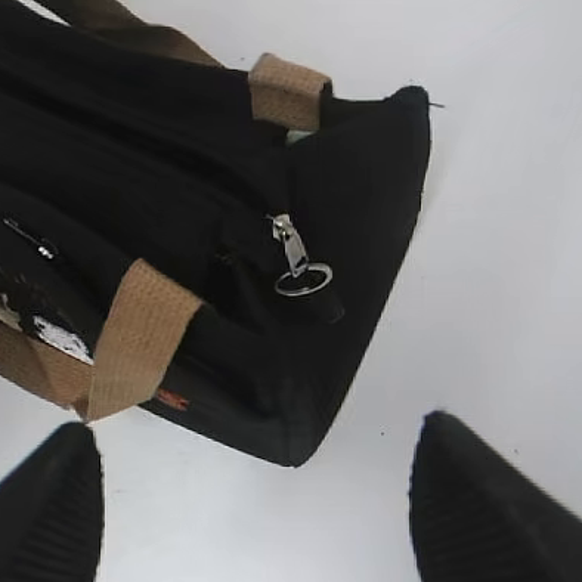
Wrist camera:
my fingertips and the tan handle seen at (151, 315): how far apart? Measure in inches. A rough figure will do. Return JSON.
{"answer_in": 5}
